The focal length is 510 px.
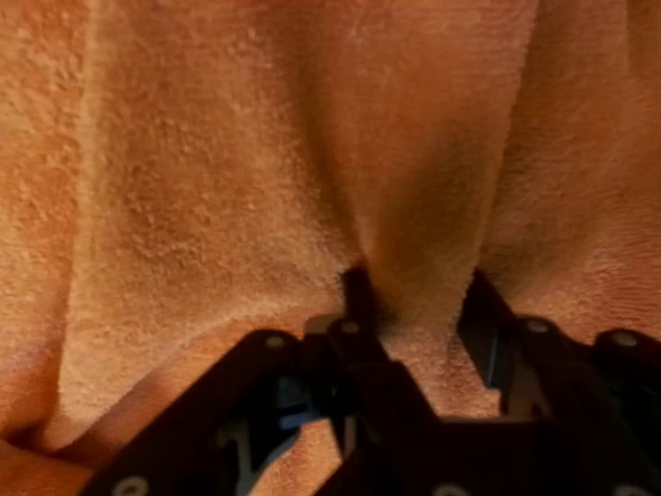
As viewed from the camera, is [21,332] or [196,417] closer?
[196,417]

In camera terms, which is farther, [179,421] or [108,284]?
[108,284]

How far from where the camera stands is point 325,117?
5.25 inches

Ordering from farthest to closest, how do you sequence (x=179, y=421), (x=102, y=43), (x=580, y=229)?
(x=580, y=229) → (x=102, y=43) → (x=179, y=421)

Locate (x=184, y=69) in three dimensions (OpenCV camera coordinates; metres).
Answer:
(-0.036, -0.044, 0.123)

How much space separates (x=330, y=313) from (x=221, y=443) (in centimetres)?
6.7

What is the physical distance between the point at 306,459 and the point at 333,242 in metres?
0.085

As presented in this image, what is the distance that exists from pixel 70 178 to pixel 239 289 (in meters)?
0.056

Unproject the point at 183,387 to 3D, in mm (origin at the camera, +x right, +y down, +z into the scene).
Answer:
(-49, 47, 168)

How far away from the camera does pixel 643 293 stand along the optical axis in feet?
0.554

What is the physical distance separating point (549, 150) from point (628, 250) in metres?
0.047

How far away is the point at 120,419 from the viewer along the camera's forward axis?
0.171m

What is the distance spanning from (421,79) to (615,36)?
0.058 m

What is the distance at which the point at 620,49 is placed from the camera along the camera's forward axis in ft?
0.474

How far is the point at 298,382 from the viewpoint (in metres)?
0.116

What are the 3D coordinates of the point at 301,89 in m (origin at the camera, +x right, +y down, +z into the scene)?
(-0.007, -0.040, 0.129)

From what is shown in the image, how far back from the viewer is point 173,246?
0.455ft

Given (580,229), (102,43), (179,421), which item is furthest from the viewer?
(580,229)

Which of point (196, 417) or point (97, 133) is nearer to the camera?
point (196, 417)

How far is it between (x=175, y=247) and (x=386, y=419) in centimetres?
8.0

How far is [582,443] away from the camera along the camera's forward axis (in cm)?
8.0

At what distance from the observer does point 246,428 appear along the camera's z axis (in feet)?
0.335

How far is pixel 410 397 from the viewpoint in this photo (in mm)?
93
